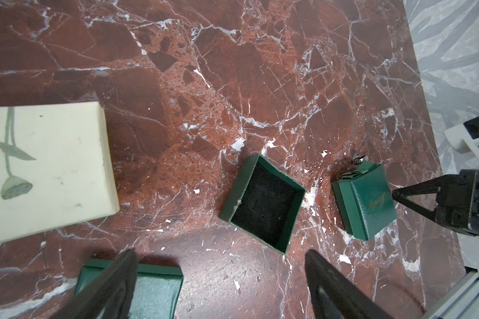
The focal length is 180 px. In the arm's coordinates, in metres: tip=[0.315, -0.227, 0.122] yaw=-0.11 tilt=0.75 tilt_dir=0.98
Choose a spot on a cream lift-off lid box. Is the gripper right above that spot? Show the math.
Cream lift-off lid box: pixel (41, 183)
Spot straight below the gripper: (182, 226)
Gap right in the image ≈ -0.109 m
Gap up in the image ≈ 0.039 m
Image right, in the arm's axes = (cos(yaw), sin(yaw)) = (cos(-0.11), sin(-0.11)) = (0.994, -0.110)
Image up, in the arm's axes = (-sin(yaw), cos(yaw)) = (0.110, 0.994)
Move = gap right × image right + gap up × image up = -0.109 × (0.994, -0.110) + 0.039 × (0.110, 0.994) = (-0.104, 0.051) m
Goal = tip + move = (0.315, -0.227) + (-0.104, 0.051) = (0.211, -0.176) m
Distance to move = √((-0.104)² + 0.051²) = 0.116 m
Lined up (within 0.02 m)? 0.116 ≥ 0.02, so no
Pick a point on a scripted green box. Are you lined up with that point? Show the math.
Scripted green box: pixel (263, 202)
Spot straight below the gripper: (182, 226)
Gap right in the image ≈ 0.094 m
Gap up in the image ≈ 0.023 m
Image right, in the arm's axes = (cos(yaw), sin(yaw)) = (cos(-0.11), sin(-0.11)) = (0.994, -0.110)
Image up, in the arm's axes = (-sin(yaw), cos(yaw)) = (0.110, 0.994)
Move = gap right × image right + gap up × image up = 0.094 × (0.994, -0.110) + 0.023 × (0.110, 0.994) = (0.096, 0.013) m
Goal = tip + move = (0.315, -0.227) + (0.096, 0.013) = (0.411, -0.214) m
Distance to move = √(0.096² + 0.013²) = 0.097 m
Lined up (within 0.02 m)? 0.097 ≥ 0.02, so no
